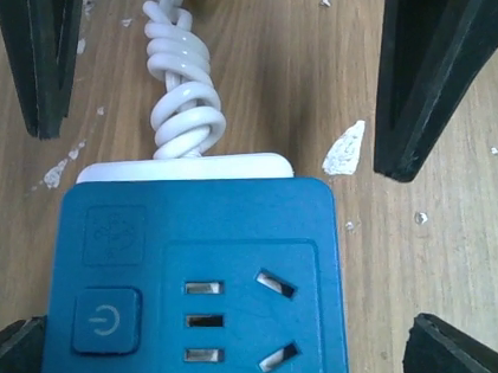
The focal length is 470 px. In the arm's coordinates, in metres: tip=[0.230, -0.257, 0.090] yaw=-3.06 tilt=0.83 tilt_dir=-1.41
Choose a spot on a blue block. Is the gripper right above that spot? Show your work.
Blue block: at (196, 323)
Spot straight below the gripper: (226, 346)
Error right in the image ≈ -0.006 m
Error up in the image ≈ 0.003 m
Image right, in the arm's axes = (cos(yaw), sin(yaw)) = (cos(-3.06), sin(-3.06)) = (-0.997, -0.082)
Image up, in the arm's axes = (-sin(yaw), cos(yaw)) = (0.082, -0.997)
Move = error right * image right + error up * image up = -0.006 * (-0.997, -0.082) + 0.003 * (0.082, -0.997) = (0.006, -0.002) m
New position = tip + move = (0.230, -0.257) + (0.006, -0.002) = (0.236, -0.259) m
Length of the move = sqrt(0.006^2 + (-0.002)^2) = 0.006 m
Lined up (within 0.02 m)? 0.006 < 0.02, so yes
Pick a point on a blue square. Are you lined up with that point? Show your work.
Blue square: at (108, 312)
Spot straight below the gripper: (226, 346)
Error right in the image ≈ -0.023 m
Error up in the image ≈ 0.006 m
Image right, in the arm's axes = (cos(yaw), sin(yaw)) = (cos(-3.06), sin(-3.06)) = (-0.997, -0.082)
Image up, in the arm's axes = (-sin(yaw), cos(yaw)) = (0.082, -0.997)
Move = error right * image right + error up * image up = -0.023 * (-0.997, -0.082) + 0.006 * (0.082, -0.997) = (0.023, -0.004) m
New position = tip + move = (0.230, -0.257) + (0.023, -0.004) = (0.253, -0.261) m
Length of the move = sqrt(0.023^2 + (-0.004)^2) = 0.023 m
Lined up (within 0.02 m)? 0.023 >= 0.02, so no
